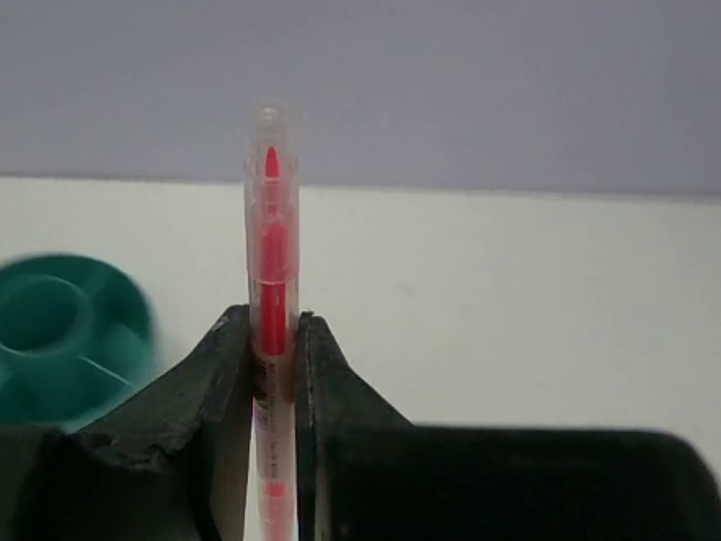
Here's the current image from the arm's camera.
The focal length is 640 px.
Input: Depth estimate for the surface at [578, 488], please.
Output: About 1.3 in
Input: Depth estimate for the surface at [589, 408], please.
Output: About 22.9 in
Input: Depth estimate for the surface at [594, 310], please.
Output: About 26.0 in
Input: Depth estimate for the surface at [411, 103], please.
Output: About 25.9 in
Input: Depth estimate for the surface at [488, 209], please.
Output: About 28.8 in
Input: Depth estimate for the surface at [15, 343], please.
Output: About 15.9 in
